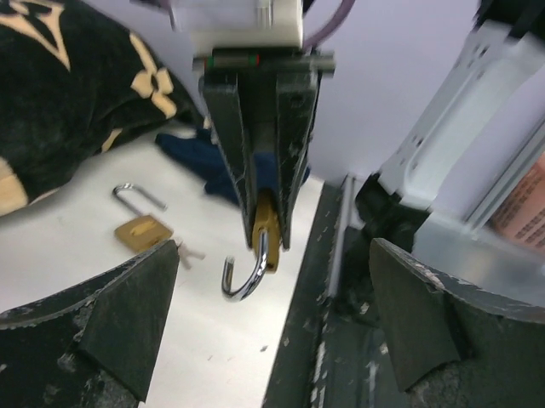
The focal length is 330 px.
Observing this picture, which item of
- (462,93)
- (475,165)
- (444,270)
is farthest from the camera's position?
(475,165)

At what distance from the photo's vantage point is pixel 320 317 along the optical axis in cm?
42.4

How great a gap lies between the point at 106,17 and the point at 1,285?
1.417ft

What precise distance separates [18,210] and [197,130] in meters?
0.370

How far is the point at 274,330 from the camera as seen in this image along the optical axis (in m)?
0.379

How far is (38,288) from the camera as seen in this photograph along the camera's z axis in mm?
335

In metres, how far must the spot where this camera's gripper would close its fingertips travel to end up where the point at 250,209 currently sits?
0.078

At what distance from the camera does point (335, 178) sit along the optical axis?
0.783m

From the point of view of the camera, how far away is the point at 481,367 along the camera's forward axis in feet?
0.222

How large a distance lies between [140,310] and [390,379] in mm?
348

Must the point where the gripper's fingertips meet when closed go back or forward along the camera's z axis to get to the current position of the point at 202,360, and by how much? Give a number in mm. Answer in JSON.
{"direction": "forward", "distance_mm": 177}

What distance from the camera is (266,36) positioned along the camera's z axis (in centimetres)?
17.0

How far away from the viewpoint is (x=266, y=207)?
8.67 inches

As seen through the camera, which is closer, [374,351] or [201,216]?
[374,351]

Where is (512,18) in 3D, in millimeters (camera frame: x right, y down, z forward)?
(217, -172, 304)

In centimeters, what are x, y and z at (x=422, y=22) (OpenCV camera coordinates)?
(25.8, -32.3, 58.5)

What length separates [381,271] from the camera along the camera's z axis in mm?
129

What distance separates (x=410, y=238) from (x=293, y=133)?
0.272m

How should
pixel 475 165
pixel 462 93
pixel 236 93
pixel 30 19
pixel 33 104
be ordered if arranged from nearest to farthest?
pixel 236 93 < pixel 462 93 < pixel 33 104 < pixel 30 19 < pixel 475 165

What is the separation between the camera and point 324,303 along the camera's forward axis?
1.444 feet

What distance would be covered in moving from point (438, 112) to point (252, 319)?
0.309 meters

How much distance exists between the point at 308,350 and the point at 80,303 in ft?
1.129

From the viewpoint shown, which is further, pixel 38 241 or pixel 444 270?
pixel 444 270

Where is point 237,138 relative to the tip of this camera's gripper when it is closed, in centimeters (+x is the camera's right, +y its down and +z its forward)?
(-2.2, -5.8, 5.0)

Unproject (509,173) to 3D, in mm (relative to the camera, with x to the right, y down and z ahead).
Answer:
(465, -60, 659)

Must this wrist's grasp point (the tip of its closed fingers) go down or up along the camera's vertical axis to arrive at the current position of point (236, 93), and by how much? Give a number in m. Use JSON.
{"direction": "up", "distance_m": 0.078}

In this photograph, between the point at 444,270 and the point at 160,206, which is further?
the point at 444,270
